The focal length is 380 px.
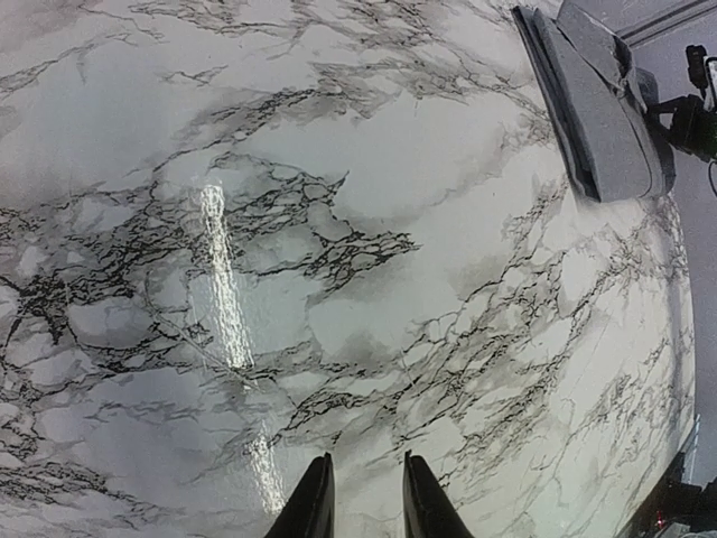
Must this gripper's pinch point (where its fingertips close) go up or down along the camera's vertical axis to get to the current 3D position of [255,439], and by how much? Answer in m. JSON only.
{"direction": "down", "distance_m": 0.025}

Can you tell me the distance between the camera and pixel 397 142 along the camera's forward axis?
216mm

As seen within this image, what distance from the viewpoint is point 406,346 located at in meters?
0.205

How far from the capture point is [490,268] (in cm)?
24.0

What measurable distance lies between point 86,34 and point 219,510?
257mm

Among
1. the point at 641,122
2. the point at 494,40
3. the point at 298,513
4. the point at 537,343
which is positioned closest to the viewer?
the point at 298,513

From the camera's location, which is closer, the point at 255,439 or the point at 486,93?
the point at 255,439

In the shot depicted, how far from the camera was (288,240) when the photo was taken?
0.181 m

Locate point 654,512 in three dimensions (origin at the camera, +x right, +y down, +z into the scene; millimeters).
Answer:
(442, 361, 381)

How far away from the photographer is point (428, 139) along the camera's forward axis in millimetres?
227

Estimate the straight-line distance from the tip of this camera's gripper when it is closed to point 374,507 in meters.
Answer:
0.122

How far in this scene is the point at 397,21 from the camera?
0.751 feet

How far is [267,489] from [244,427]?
3.5cm

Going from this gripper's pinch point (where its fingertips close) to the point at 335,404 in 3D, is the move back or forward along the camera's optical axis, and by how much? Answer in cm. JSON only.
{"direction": "forward", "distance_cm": 9.1}

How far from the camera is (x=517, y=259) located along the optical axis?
253 millimetres

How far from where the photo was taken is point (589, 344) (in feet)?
0.957

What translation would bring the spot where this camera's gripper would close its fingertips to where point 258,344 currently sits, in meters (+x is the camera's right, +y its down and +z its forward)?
(-0.051, -0.021, 0.076)

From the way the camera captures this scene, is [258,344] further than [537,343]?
No

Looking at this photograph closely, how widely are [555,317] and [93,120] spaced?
12.85 inches

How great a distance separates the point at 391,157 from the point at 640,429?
0.422m

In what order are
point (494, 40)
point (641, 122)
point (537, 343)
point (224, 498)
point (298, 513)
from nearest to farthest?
point (298, 513), point (224, 498), point (537, 343), point (494, 40), point (641, 122)

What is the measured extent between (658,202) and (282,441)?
549mm

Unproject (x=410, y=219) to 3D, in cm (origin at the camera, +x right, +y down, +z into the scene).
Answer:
(2.6, -3.3, 21.5)

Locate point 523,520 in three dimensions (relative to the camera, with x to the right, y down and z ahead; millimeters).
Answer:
(126, 195, 241)

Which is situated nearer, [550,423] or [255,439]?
[255,439]

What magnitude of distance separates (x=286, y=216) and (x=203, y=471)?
0.130 meters

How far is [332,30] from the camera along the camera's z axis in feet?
0.668
